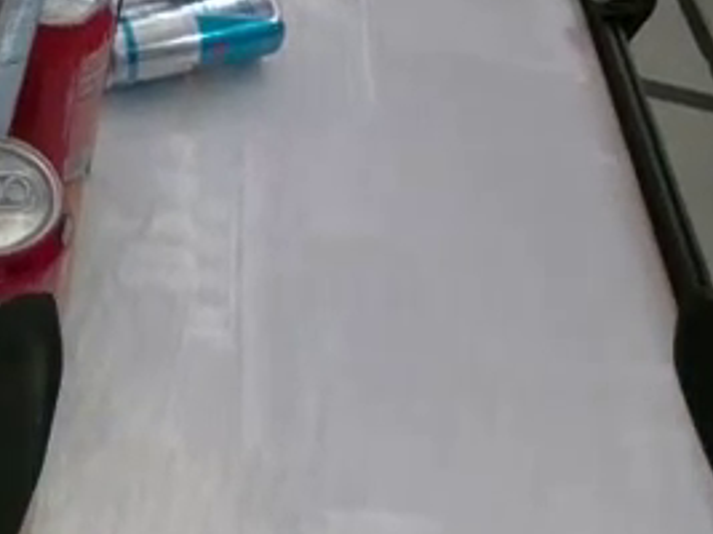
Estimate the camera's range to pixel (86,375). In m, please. around 0.455m
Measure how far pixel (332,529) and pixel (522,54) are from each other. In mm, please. around 461mm
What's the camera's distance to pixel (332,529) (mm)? around 461mm
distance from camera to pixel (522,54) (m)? around 0.755m
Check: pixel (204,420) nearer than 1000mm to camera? yes
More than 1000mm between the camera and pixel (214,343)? no
